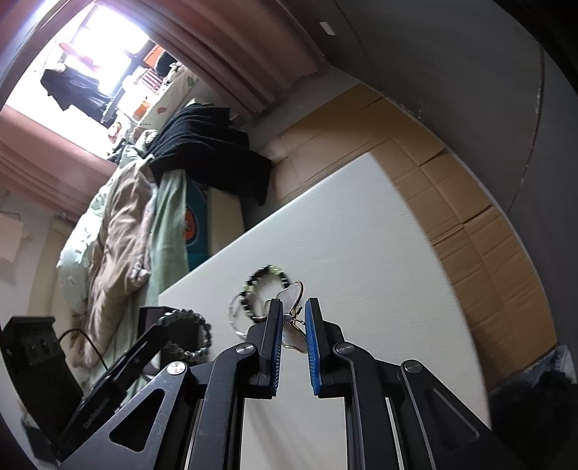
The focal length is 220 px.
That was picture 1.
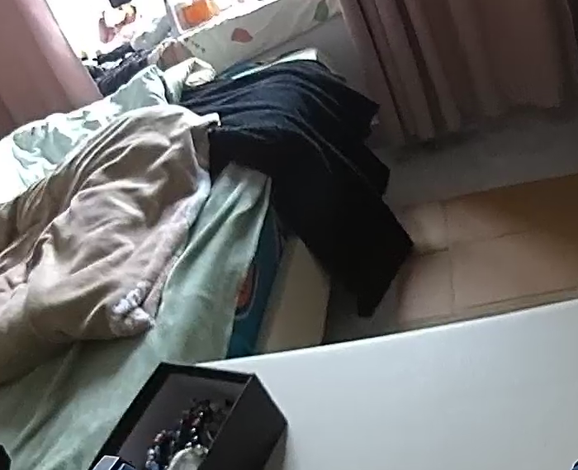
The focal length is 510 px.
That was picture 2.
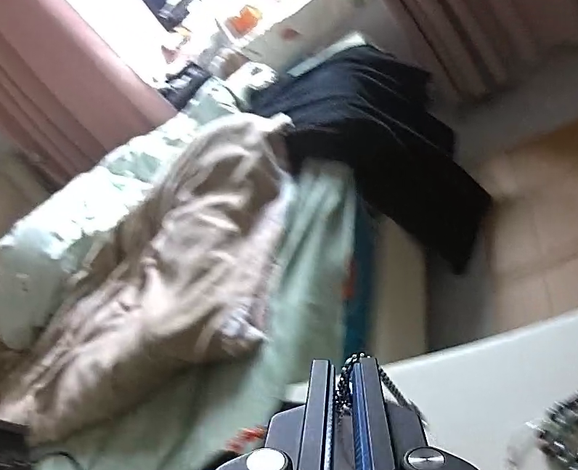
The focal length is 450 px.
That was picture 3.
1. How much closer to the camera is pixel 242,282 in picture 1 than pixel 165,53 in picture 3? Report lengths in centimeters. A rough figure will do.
221cm.
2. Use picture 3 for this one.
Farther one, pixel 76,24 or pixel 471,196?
Pixel 76,24.
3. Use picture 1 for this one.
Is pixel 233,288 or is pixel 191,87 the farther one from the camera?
Pixel 191,87.
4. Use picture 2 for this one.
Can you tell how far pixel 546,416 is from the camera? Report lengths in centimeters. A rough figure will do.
28cm.
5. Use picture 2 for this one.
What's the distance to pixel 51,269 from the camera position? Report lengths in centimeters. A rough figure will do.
68cm.
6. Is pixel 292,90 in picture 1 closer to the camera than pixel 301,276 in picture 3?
No.
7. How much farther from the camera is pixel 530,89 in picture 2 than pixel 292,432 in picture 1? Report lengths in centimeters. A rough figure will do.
134cm.
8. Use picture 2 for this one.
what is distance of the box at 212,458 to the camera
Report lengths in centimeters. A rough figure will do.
30cm.
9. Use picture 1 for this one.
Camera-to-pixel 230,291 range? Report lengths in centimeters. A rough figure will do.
26cm.
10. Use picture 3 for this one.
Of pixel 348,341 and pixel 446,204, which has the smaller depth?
Pixel 348,341.
